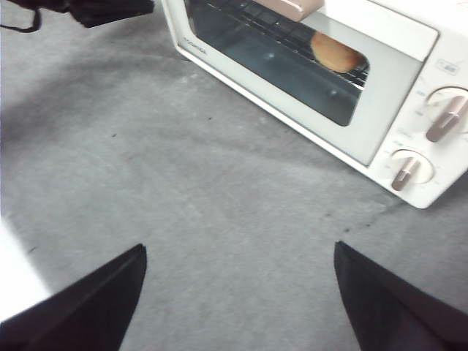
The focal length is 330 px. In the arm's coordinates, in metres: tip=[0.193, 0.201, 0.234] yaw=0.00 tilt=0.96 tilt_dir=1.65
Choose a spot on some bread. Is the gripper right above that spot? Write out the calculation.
Bread: at (337, 56)
Spot straight below the gripper: (263, 336)
Offset right in the image ≈ 0.079 m
Offset up in the image ≈ 0.216 m
Image right, in the arm's axes = (cos(yaw), sin(yaw)) = (cos(0.00), sin(0.00)) = (1.000, 0.000)
Image up, in the arm's axes = (-sin(yaw), cos(yaw)) = (0.000, 1.000)
Move = offset right × image right + offset up × image up = 0.079 × (1.000, 0.000) + 0.216 × (0.000, 1.000) = (0.079, 0.216) m
Target = tip + move = (0.193, 0.201) + (0.079, 0.216) = (0.272, 0.417) m
Distance to move = √(0.079² + 0.216²) = 0.230 m
Lined up (within 0.02 m)? 0.230 ≥ 0.02, so no
